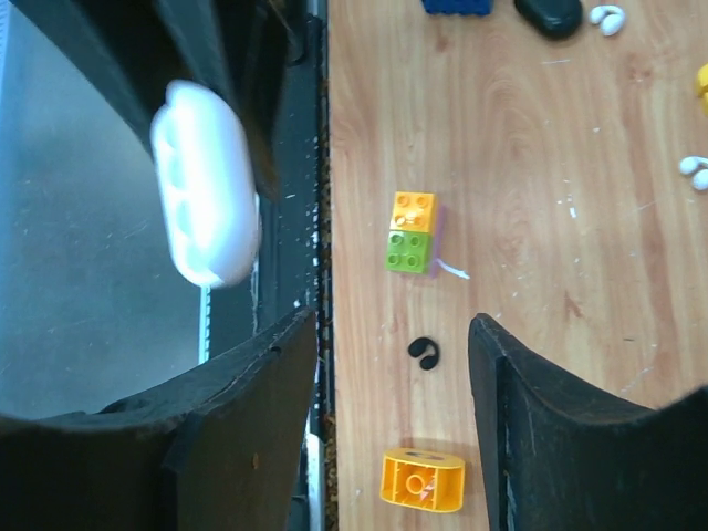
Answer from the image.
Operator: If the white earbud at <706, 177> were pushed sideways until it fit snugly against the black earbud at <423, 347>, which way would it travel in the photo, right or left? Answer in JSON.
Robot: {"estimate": "left"}
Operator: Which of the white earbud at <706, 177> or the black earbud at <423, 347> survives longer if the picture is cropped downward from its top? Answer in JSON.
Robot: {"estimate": "the black earbud"}
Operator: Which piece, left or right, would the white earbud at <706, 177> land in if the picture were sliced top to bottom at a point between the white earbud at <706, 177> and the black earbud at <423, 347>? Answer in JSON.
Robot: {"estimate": "right"}
